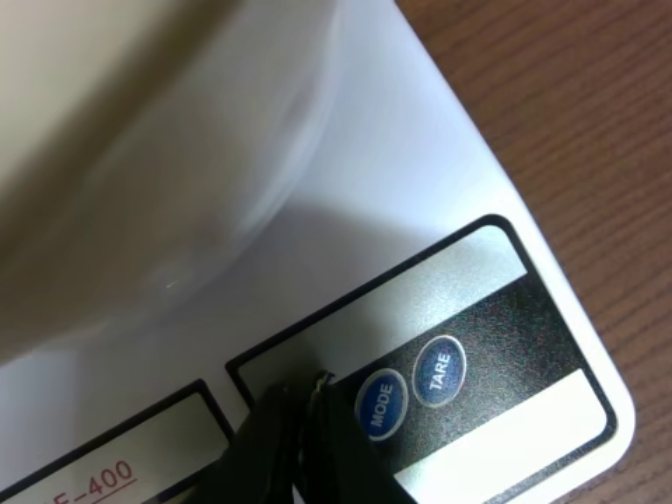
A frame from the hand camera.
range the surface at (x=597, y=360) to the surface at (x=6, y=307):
126 millimetres
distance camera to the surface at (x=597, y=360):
100 millimetres
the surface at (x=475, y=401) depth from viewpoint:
98 millimetres
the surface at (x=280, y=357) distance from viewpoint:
96 millimetres
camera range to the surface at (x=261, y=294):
96 millimetres
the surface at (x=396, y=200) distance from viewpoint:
99 millimetres
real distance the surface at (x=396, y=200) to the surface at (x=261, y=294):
35 millimetres
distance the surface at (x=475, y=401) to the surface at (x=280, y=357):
42 millimetres
